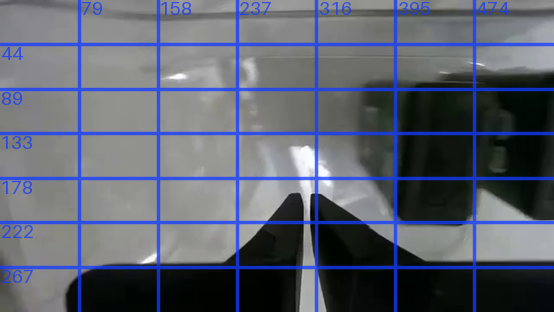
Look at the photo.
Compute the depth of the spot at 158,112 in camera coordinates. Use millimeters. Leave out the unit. 201
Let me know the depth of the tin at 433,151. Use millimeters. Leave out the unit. 108
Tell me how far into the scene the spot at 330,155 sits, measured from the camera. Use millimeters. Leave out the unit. 198
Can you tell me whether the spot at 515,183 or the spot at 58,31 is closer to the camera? spot at 515,183
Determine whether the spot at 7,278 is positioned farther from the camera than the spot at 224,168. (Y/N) Y.
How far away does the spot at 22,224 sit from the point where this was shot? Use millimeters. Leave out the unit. 237
